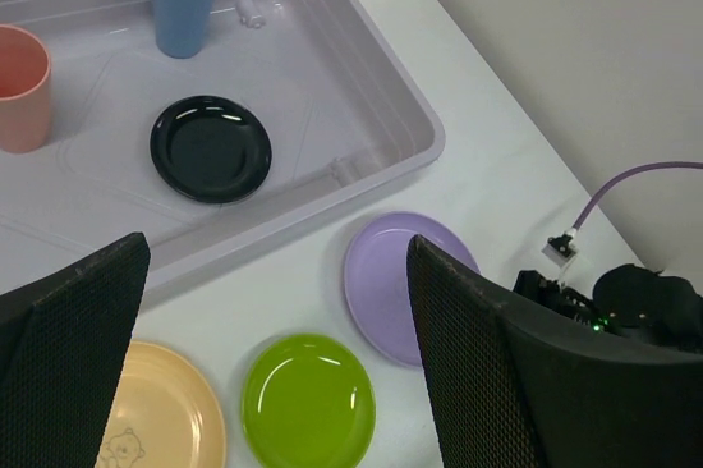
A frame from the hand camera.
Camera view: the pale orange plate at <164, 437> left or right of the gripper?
left
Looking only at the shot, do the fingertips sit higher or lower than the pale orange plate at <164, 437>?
Higher.
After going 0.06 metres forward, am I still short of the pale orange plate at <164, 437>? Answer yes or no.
No.
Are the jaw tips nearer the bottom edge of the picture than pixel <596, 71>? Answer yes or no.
Yes.
